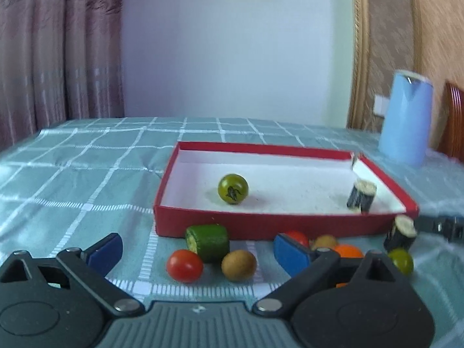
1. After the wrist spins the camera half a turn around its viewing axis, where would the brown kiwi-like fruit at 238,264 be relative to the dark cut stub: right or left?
Right.
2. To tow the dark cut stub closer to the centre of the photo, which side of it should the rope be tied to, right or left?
Left.
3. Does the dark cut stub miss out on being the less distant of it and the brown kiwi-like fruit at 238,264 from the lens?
Yes.
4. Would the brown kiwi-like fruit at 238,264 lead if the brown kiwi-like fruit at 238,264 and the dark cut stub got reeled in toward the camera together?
Yes.
